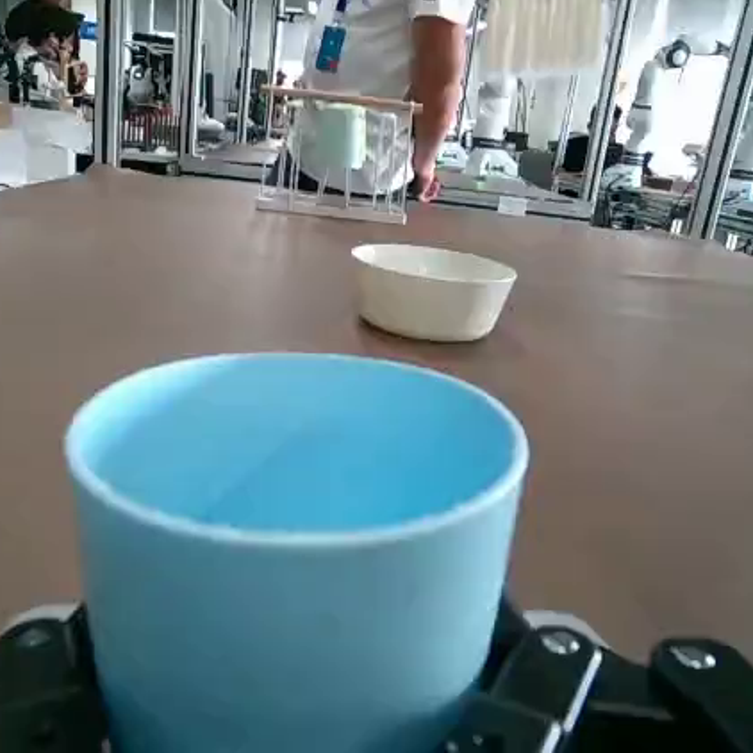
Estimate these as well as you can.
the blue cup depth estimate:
140 mm
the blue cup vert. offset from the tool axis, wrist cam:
up by 16 mm
